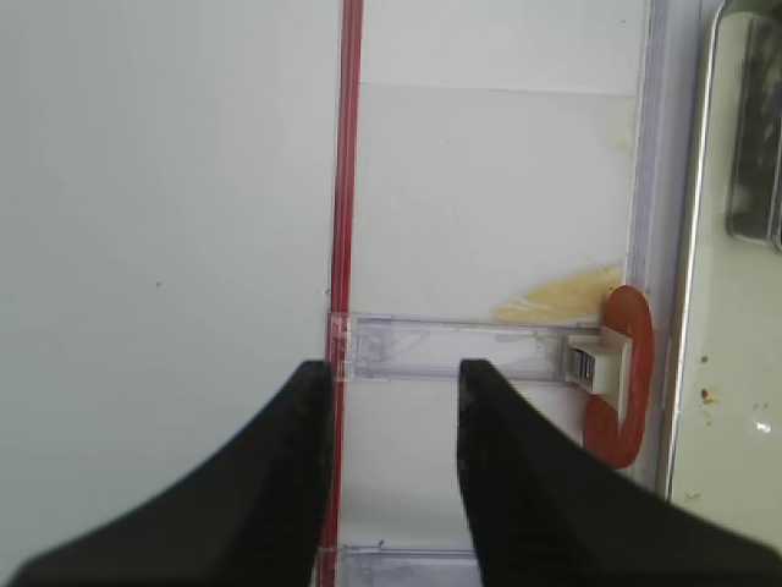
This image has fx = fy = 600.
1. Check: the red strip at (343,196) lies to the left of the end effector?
Yes
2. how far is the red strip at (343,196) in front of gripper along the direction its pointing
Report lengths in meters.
0.216 m
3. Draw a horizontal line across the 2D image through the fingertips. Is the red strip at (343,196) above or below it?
Above
